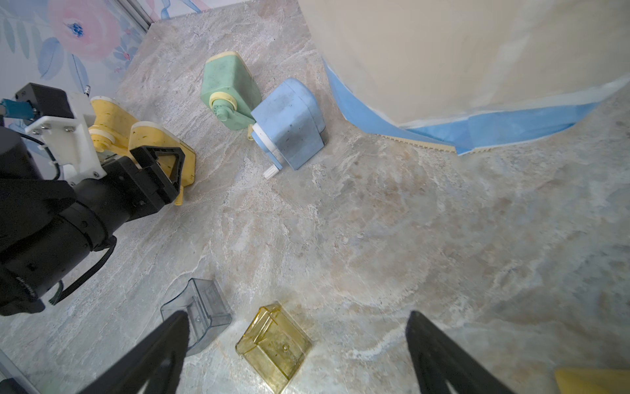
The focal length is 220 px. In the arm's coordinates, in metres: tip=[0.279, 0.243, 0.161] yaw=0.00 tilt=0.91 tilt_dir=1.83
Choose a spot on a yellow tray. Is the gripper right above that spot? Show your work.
Yellow tray: pixel (274, 344)
Where the gripper would land: (348, 309)
Offset right in the picture ≈ -0.082 m
Offset up in the picture ≈ -0.033 m
Picture right, in the arm's axes = (cos(yaw), sin(yaw)) = (cos(0.00), sin(0.00)) = (1.000, 0.000)
Picture up, in the arm's axes = (-sin(yaw), cos(yaw)) = (0.000, 1.000)
Move = offset right × picture right + offset up × picture up = -0.082 × (1.000, 0.000) + (-0.033) × (0.000, 1.000) = (-0.082, -0.033) m
Goal = tip + move = (0.279, 0.243) + (-0.082, -0.033) = (0.197, 0.210) m
Distance to move = √((-0.082)² + (-0.033)²) = 0.088 m
Lined up (within 0.02 m)? 0.088 ≥ 0.02, so no
